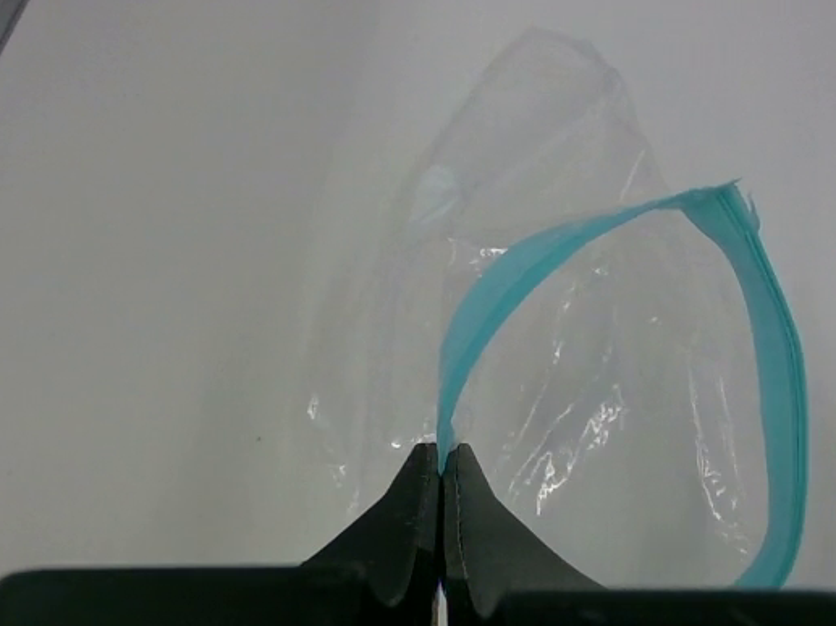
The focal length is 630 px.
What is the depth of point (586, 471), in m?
0.289
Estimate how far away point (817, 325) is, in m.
0.323
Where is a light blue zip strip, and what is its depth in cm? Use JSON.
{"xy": [715, 209], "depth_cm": 34.9}
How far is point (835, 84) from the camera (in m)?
0.377
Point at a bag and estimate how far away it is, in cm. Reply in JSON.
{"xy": [615, 366], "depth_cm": 30.1}
